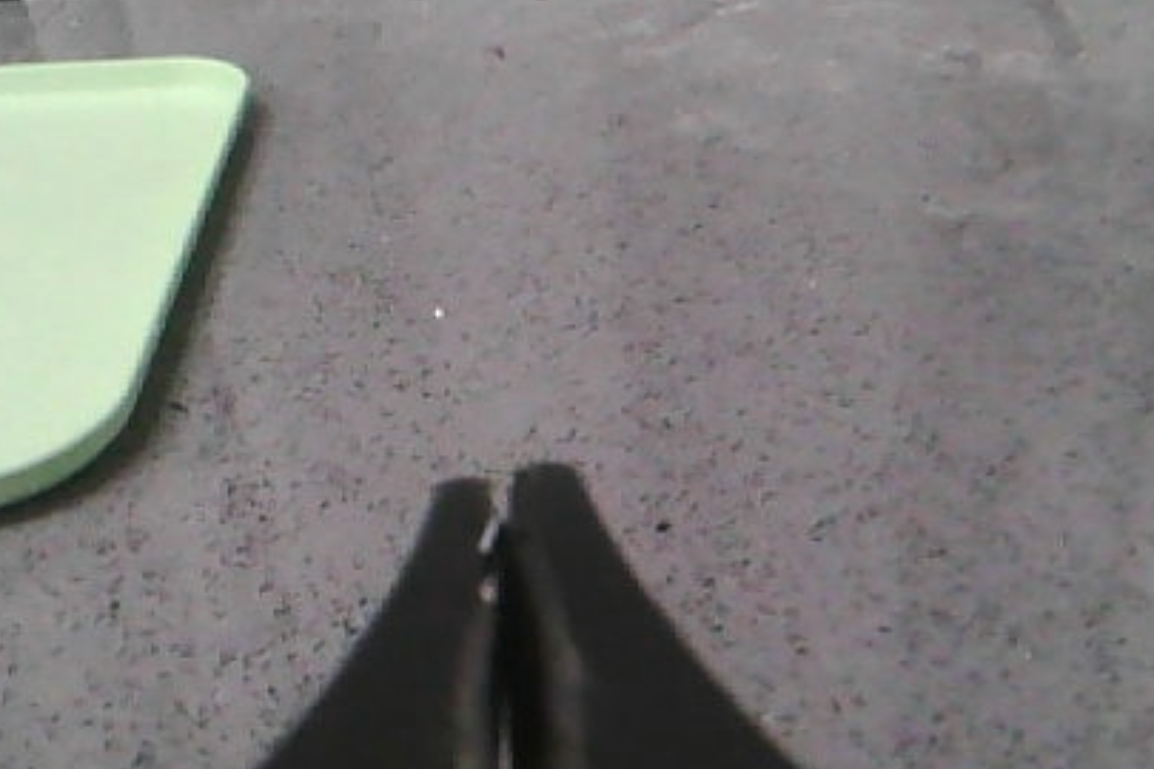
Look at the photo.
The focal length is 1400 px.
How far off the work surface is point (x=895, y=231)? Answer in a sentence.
It's 0 millimetres up.
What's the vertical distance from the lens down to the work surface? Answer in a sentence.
It's 189 millimetres up.
